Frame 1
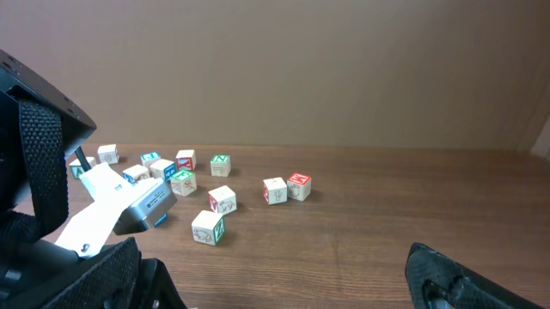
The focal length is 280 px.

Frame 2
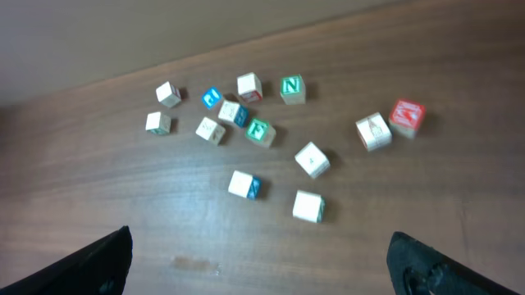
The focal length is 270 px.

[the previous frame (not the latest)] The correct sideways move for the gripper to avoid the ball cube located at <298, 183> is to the left.
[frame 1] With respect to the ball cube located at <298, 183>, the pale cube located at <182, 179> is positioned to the left in the frame.
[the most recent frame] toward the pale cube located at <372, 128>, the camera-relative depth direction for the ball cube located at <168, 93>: closer
